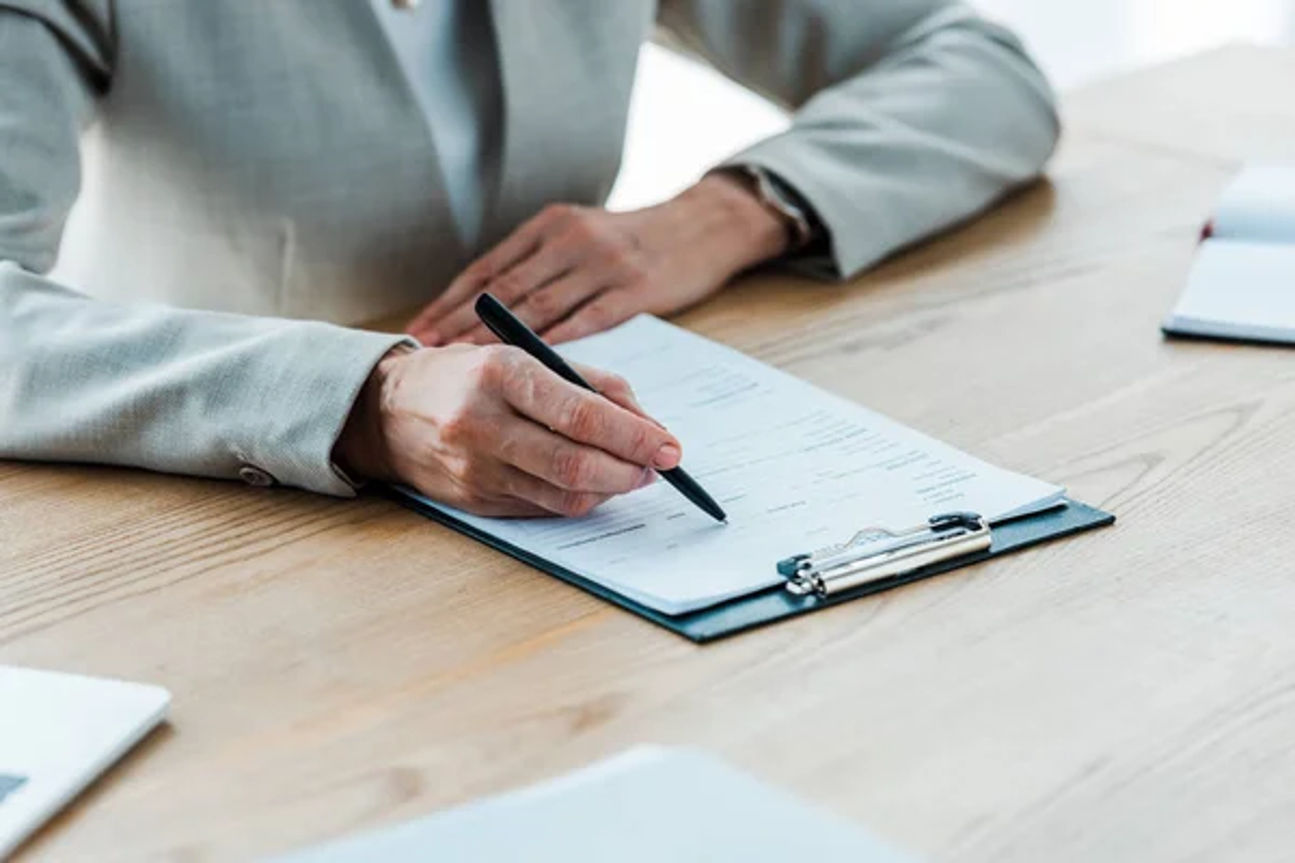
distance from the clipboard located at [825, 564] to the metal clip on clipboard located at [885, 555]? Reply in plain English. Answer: Estimated: 24 mm.
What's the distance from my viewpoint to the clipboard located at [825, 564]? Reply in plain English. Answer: I'd say 1132 mm.
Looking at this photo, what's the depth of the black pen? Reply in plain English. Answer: Depth: 1212 mm.
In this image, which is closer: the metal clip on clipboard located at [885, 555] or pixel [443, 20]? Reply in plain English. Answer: Going with the metal clip on clipboard located at [885, 555].
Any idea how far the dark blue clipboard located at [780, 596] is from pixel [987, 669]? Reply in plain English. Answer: Looks like 95 mm.
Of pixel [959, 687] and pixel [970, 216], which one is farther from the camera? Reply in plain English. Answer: Farther: pixel [970, 216]
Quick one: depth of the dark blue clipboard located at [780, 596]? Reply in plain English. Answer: About 1125 mm from the camera.
